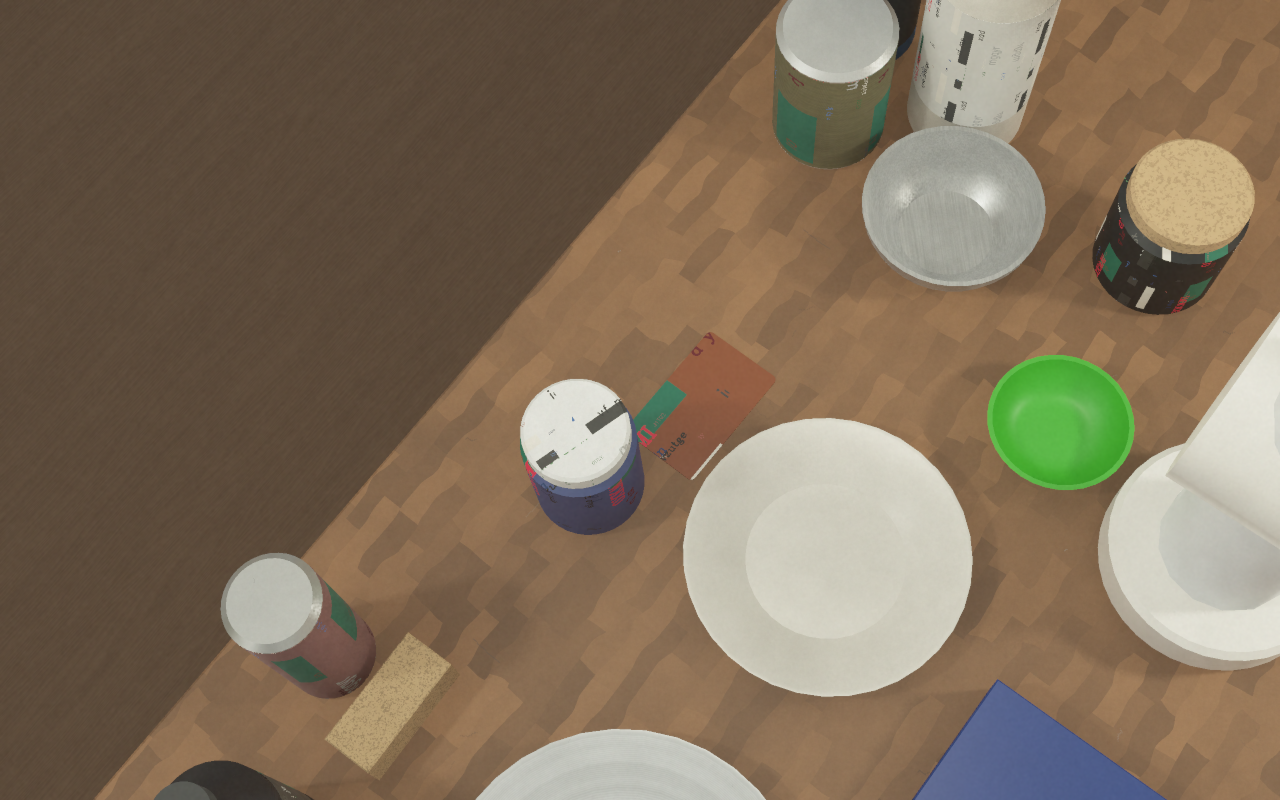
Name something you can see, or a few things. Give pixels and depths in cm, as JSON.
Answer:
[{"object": "plate", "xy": [827, 557], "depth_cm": 90.4}, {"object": "card", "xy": [701, 405], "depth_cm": 94.7}]

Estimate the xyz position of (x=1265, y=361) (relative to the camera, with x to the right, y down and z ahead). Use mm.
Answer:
(280, -17, 682)

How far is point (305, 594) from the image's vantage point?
780 millimetres

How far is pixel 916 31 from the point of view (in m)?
1.04

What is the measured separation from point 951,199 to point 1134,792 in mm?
385

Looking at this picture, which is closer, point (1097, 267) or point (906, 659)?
point (906, 659)

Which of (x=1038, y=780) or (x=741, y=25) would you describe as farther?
(x=741, y=25)

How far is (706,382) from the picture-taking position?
37.51 inches

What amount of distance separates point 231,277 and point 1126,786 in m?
1.43

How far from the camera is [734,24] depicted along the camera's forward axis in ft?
6.72

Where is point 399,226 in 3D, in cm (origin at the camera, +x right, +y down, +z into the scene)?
(-31.0, -22.4, 196.5)

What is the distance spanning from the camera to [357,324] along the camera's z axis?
1917mm

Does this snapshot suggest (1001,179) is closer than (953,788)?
No

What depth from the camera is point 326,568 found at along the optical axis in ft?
3.03

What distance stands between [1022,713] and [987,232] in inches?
12.27

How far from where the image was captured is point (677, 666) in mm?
889

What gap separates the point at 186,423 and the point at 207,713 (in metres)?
1.04

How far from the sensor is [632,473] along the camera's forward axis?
865 millimetres
